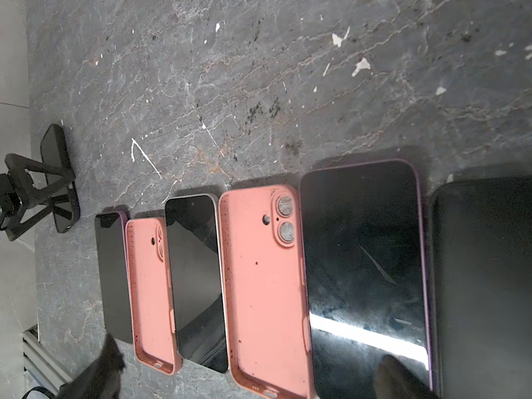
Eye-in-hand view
[request] Would it be a mistake to say the purple-edged phone located at <359, 202> is farther from the camera than the black phone located at <193, 210>?
[reply] yes
[request] Taking horizontal pixel position as a number rising toward the right, does the purple-edged phone located at <359, 202> score lower than the black phone located at <193, 210>?
[reply] no
[request] Which side should I shove the purple-edged phone located at <359, 202> from, left or right, so it slides out of the frame across the closer side edge?
[reply] left
